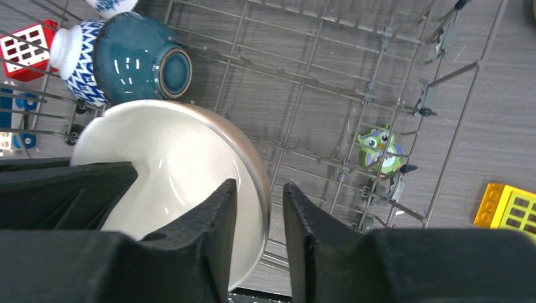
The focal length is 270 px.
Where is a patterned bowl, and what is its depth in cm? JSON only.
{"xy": [71, 48], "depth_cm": 31.9}
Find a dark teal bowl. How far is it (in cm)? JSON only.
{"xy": [142, 62], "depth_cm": 30.2}
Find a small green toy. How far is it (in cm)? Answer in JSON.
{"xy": [375, 139], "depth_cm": 38.4}
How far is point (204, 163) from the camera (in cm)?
18.4
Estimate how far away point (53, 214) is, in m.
0.135
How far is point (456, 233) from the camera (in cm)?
3.5
